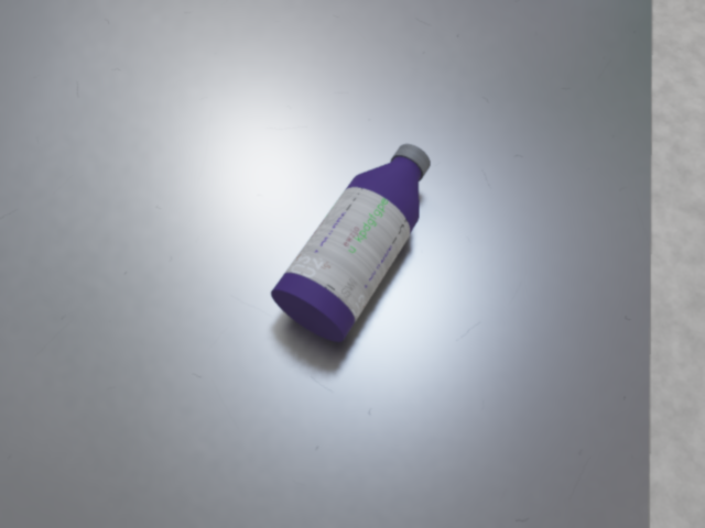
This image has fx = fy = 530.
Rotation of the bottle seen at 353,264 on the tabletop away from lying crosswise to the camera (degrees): 59
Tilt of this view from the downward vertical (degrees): 26
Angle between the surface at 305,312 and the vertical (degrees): 0
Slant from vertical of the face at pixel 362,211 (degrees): 87
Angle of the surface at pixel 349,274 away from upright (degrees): 61
